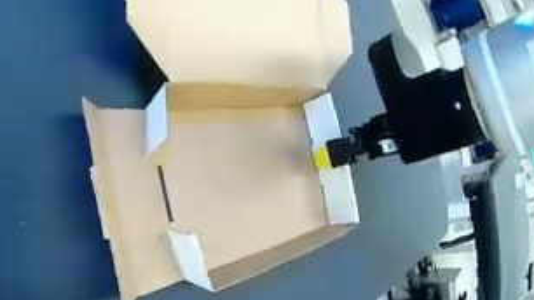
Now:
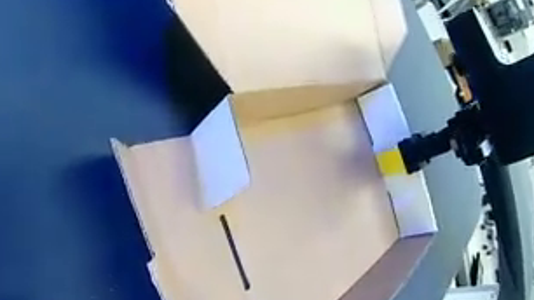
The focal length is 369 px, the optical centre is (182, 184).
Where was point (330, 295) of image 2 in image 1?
[243, 252]
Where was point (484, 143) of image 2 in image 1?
[385, 142]
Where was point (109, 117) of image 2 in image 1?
[89, 91]
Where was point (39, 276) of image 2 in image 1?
[26, 181]
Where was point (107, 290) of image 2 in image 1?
[68, 199]
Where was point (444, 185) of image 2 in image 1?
[397, 196]
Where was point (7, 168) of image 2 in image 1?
[19, 112]
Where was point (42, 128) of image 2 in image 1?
[45, 91]
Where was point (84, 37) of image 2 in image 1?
[82, 36]
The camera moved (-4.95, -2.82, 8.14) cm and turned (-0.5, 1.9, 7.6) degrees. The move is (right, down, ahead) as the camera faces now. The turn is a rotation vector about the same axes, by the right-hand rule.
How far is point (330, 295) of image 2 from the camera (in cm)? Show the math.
In image 1: (243, 252)
Lens distortion: too large to triangulate
Depth ≈ 22.8 cm
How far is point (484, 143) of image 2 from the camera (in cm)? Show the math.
In image 1: (385, 142)
Lens distortion: too large to triangulate
Depth ≈ 18.3 cm
